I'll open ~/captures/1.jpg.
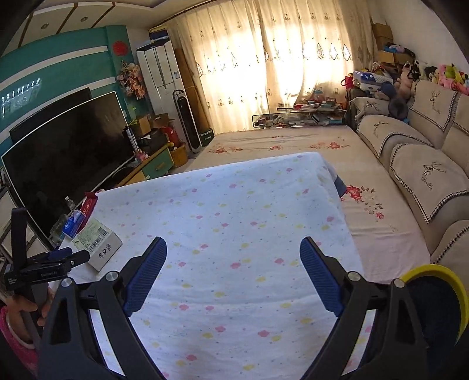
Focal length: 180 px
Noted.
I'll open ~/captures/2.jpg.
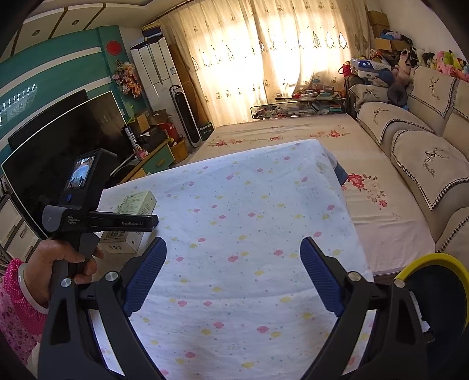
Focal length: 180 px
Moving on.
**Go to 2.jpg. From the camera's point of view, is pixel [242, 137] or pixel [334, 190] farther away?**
pixel [242, 137]

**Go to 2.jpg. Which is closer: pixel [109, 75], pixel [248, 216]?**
pixel [248, 216]

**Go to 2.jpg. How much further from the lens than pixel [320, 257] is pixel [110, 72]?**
146.8cm

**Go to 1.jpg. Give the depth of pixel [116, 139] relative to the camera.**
166.3cm

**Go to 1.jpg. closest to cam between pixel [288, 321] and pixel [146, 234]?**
pixel [288, 321]

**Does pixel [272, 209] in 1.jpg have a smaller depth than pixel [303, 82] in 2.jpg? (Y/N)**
Y

